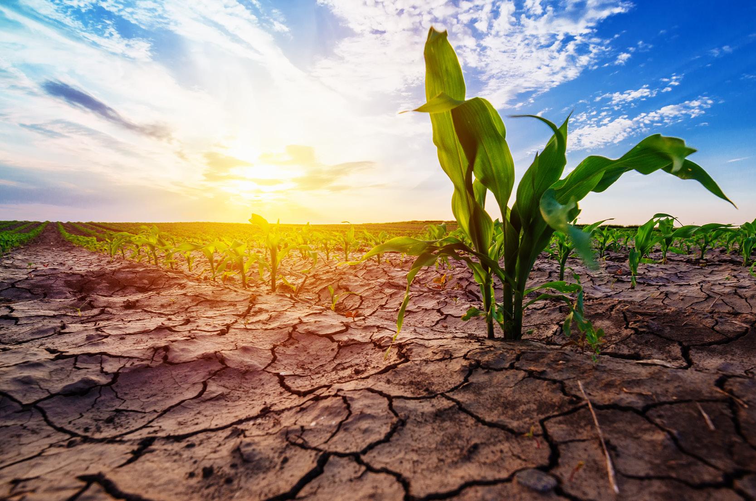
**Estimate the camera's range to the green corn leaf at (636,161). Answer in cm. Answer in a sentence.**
The depth of the green corn leaf at (636,161) is 38.7 cm.

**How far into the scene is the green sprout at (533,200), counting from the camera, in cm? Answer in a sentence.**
The green sprout at (533,200) appears at a camera distance of 43.8 cm.

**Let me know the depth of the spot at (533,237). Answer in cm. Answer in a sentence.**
Relative to the camera, the spot at (533,237) sits at a depth of 44.1 cm.

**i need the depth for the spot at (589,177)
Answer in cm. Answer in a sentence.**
The spot at (589,177) is at a depth of 40.3 cm.

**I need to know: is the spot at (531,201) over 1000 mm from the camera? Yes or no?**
no

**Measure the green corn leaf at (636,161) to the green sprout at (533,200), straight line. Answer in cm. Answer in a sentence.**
A straight line from the green corn leaf at (636,161) to the green sprout at (533,200) would be 10.0 cm long.

